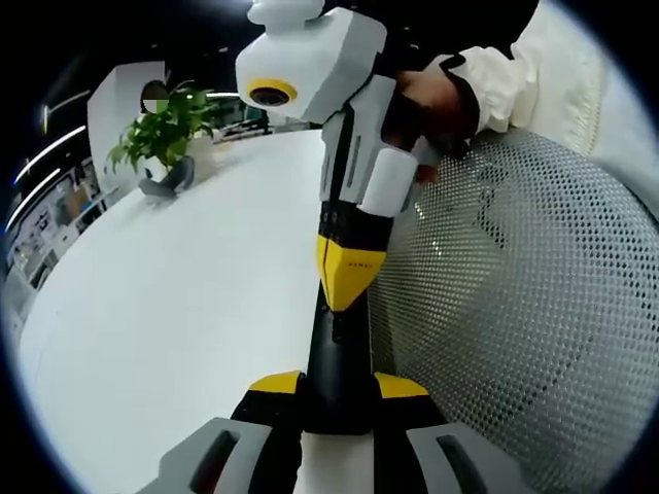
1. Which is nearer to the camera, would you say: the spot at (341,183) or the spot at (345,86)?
The spot at (345,86)
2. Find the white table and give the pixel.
(175,309)
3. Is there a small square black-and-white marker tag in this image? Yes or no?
No
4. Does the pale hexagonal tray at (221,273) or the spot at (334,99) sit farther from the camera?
Not found
